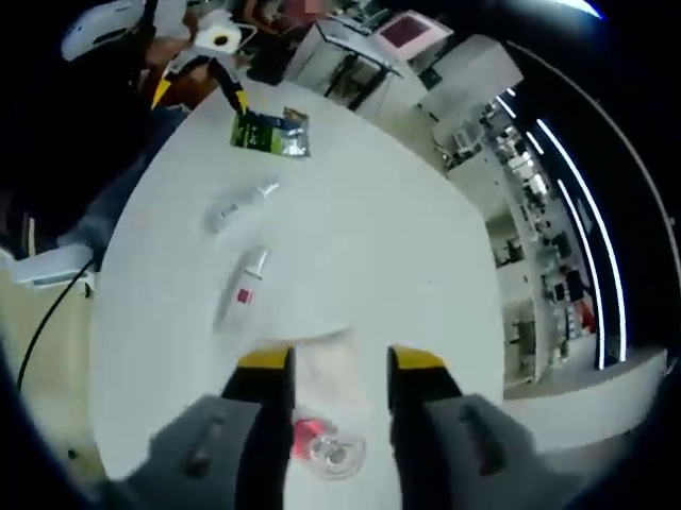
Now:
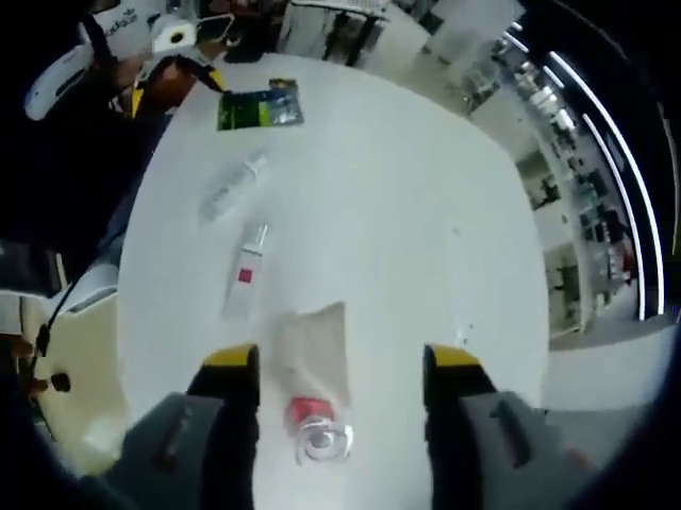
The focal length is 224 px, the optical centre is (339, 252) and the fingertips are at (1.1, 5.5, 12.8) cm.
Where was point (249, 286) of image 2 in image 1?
[245, 306]
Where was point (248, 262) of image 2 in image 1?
[247, 284]
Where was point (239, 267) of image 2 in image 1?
[239, 287]
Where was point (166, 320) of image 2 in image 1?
[152, 325]
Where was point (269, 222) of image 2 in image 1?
[269, 247]
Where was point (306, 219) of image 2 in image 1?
[304, 252]
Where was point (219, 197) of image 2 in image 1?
[227, 213]
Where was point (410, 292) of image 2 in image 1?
[386, 329]
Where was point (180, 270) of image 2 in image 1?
[174, 276]
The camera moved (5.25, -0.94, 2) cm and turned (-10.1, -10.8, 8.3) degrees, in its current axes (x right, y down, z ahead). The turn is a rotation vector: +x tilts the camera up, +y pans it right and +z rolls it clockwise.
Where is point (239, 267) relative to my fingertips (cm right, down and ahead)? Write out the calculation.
Match in image 1: (239, 287)
Lens distortion: small
Without the rotation = (239, 287) rotated by (10.1, 10.8, -8.3) degrees = (290, 256)
Disparity in x = 290 − 239 = 51 px
Pixels from centre = 290 − 339 = -49 px
Depth = (focal length × move right − pixels from centre × move ahead) / disparity = (224 × 5.25 − (-49) × 2) / 51 = (1176 − (-98)) / 51 = 1274 / 51 = 25.0 cm
Right of the camera ≈ -12.0 cm
Down from the camera ≈ 1.8 cm
From the fingertips = (right, down, depth) − fingertips = (-12.0, 1.8, 25.0) − (1.1, 5.5, 12.8) = (-13.1, -3.7, 12.2) cm
If I closed now, would that point be between the fingertips? no
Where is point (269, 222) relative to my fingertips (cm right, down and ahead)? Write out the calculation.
Match in image 1: (269, 247)
Lens distortion: small
Without the rotation = (269, 247) rotated by (10.1, 10.8, -8.3) degrees = (310, 215)
Disparity in x = 310 − 269 = 41 px
Pixels from centre = 310 − 339 = -29 px
Depth = (focal length × move right − pixels from centre × move ahead) / disparity = (224 × 5.25 − (-29) × 2) / 41 = (1176 − (-58)) / 41 = 1234 / 41 = 30.1 cm
Right of the camera ≈ -9.8 cm
Down from the camera ≈ -4.3 cm
From the fingertips = (right, down, depth) − fingertips = (-9.8, -4.3, 30.1) − (1.1, 5.5, 12.8) = (-10.9, -9.8, 17.3) cm
If I closed now, would that point be between the fingertips? no
